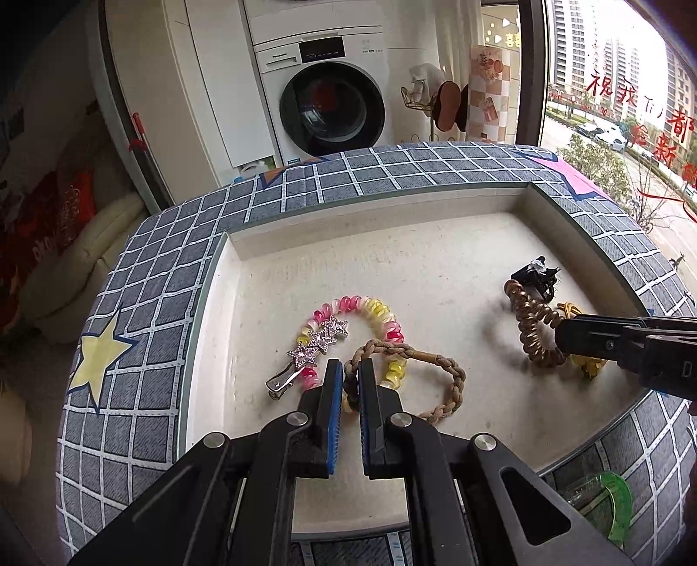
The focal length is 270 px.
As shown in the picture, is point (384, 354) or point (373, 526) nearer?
point (373, 526)

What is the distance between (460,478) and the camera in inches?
2.47

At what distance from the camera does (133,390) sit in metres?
0.152

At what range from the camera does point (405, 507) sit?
9.5cm

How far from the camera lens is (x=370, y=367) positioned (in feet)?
0.365

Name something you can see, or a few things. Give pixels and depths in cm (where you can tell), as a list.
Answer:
- brown spiral hair tie [529, 325]
- yellow star [98, 353]
- pink-and-yellow coil bracelet [375, 309]
- silver star hair clip [312, 353]: 14.5 cm
- white washing machine [325, 100]: 93.9 cm
- cream tray [436, 261]: 19.1 cm

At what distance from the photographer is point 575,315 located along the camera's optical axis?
126 mm

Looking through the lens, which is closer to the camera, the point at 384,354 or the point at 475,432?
the point at 475,432

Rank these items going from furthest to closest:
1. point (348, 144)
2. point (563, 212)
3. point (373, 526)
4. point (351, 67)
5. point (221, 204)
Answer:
point (348, 144) → point (351, 67) → point (221, 204) → point (563, 212) → point (373, 526)

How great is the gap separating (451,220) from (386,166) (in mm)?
144

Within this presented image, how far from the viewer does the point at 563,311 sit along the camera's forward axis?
13.3 cm

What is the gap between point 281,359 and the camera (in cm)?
15.7

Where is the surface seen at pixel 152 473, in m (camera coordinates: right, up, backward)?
(-0.130, -0.115, -0.110)

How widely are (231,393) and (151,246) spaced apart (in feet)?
0.897

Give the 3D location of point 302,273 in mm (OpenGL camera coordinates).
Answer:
(-37, 19, -202)

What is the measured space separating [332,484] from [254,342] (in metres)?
0.101

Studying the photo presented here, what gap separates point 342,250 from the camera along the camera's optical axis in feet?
0.697

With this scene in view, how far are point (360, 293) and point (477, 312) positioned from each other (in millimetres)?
79
